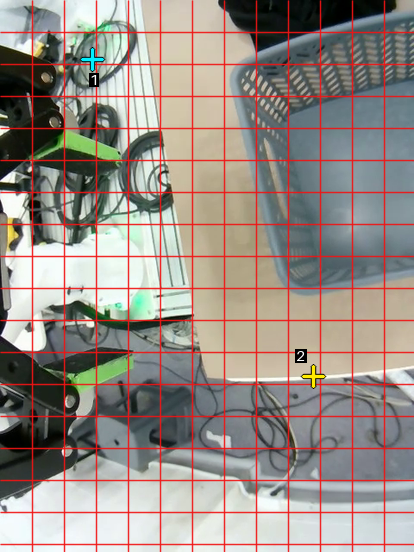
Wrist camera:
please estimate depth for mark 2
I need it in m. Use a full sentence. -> The camera sees mark 2 at a depth of 0.352 m.
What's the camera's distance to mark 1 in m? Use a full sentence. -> From the viewpoint of this photo, mark 1 is 0.736 m away.
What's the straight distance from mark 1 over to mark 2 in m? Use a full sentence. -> Measured point to point, mark 1 and mark 2 are 0.970 m apart.
